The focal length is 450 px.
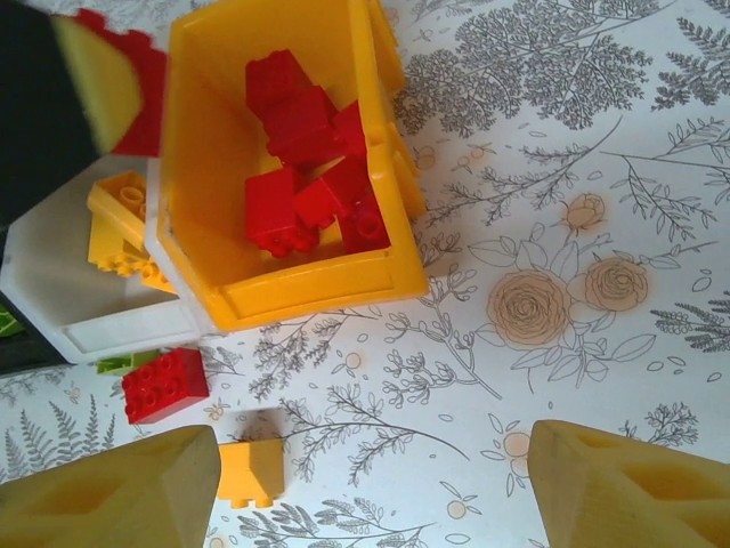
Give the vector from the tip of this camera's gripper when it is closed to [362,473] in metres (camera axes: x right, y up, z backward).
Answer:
(-0.004, -0.068, -0.137)

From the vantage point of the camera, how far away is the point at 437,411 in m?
0.225

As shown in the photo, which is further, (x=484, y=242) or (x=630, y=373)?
(x=484, y=242)

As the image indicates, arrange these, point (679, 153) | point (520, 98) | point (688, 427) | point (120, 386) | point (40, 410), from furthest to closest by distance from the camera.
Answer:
1. point (40, 410)
2. point (120, 386)
3. point (520, 98)
4. point (679, 153)
5. point (688, 427)

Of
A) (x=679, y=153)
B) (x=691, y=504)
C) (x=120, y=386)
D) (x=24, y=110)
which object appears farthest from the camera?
(x=120, y=386)

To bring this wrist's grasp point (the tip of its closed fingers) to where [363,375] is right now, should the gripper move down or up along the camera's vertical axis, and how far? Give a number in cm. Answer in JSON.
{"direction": "down", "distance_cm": 2.0}

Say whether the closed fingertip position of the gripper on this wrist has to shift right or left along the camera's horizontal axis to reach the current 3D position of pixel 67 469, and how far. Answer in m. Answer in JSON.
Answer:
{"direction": "left", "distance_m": 0.049}

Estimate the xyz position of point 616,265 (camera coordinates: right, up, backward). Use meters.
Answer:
(0.119, 0.004, -0.212)

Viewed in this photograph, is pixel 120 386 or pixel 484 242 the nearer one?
pixel 484 242

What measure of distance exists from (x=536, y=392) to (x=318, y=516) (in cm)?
13.0

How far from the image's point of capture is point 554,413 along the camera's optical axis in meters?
0.205

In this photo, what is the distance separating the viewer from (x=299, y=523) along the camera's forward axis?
23.6cm

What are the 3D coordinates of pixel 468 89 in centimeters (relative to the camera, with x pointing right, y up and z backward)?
(6.0, 11.1, -26.7)

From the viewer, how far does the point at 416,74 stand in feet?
0.933

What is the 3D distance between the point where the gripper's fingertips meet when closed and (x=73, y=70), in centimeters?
12.2

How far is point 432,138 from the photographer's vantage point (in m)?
0.268

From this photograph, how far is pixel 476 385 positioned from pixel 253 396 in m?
0.132

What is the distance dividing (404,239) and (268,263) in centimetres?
11.5

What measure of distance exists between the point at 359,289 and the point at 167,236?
0.320 feet

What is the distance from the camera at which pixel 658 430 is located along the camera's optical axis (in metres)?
0.189

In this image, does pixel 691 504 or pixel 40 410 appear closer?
pixel 691 504

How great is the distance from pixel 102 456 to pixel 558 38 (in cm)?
29.0

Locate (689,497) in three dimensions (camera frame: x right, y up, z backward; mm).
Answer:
(50, -35, -68)

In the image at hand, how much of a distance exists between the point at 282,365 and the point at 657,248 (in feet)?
0.678

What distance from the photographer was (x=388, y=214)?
0.633 feet

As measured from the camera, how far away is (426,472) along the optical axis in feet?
0.720

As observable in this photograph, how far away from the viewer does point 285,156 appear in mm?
273
